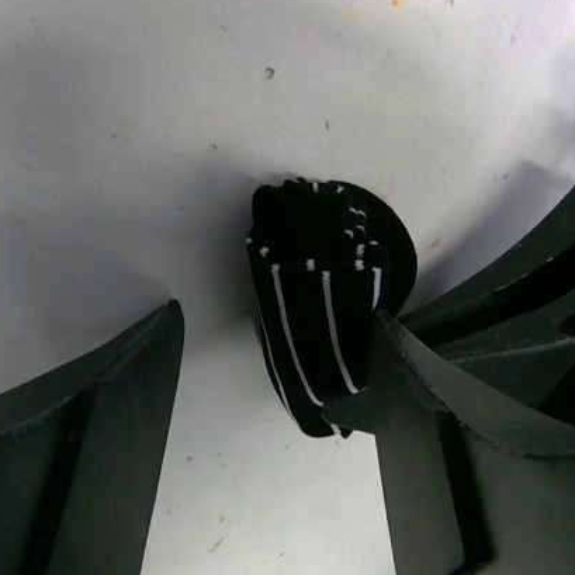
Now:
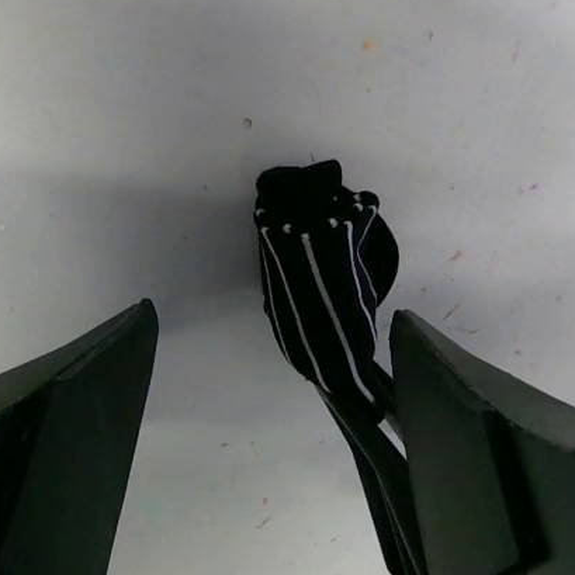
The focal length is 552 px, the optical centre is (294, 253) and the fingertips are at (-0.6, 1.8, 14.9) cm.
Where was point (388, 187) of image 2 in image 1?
[391, 163]
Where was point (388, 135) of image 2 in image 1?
[400, 105]
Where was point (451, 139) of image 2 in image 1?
[451, 119]
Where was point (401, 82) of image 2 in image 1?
[419, 48]
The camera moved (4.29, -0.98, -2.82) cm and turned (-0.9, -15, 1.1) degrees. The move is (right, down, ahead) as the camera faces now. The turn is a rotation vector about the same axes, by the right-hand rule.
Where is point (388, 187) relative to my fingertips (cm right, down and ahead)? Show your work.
Match in image 1: (391, 163)
Lens distortion: small
Without the rotation = (391, 163) rotated by (0.9, 15, -1.1) degrees = (549, 142)
Shift in x = 549 - 388 = 161 px
Pixels from centre = 549 - 294 = 255 px
Depth = (focal length × move right - pixels from centre × move ahead) / shift = (552 × 4.29 - 255 × (-2.82)) / 161 = (2368.08 - (-719.1)) / 161 = 3087.18 / 161 = 19.2 cm
Right of the camera = (x - centre x) × depth / focal length = (388 - 294) × 19.2 / 552 = 3.3 cm
Down from the camera = (y - centre y) × depth / focal length = (187 - 253) × 19.2 / 552 = -2.3 cm
Offset = (right, down, depth) - fingertips = (3.3, -2.3, 19.2) - (-0.6, 1.8, 14.9) = (3.9, -4.1, 4.3) cm
Between the fingers? no
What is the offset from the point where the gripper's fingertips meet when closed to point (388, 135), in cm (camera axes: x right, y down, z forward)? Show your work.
Match in image 1: (400, 105)
Lens distortion: small
Without the rotation = (400, 105) rotated by (0.9, 15, -1.1) degrees = (559, 78)
Shift in x = 559 - 388 = 171 px
Pixels from centre = 559 - 294 = 265 px
Depth = (focal length × move right - pixels from centre × move ahead) / shift = (552 × 4.29 - 265 × (-2.82)) / 171 = (2368.08 - (-747.3)) / 171 = 3115.38 / 171 = 18.2 cm
Right of the camera = (x - centre x) × depth / focal length = (388 - 294) × 18.2 / 552 = 3.1 cm
Down from the camera = (y - centre y) × depth / focal length = (135 - 253) × 18.2 / 552 = -3.9 cm
Offset = (right, down, depth) - fingertips = (3.1, -3.9, 18.2) - (-0.6, 1.8, 14.9) = (3.7, -5.7, 3.3) cm
Between the fingers? no
